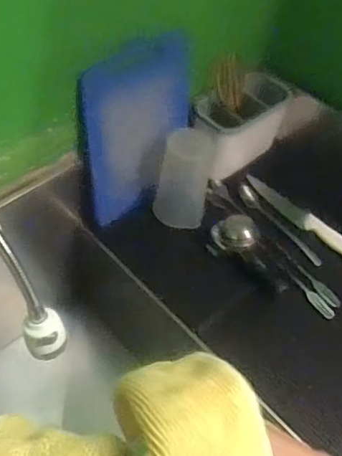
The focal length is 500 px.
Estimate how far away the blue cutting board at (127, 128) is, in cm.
84.0
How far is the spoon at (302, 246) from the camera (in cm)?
91.5
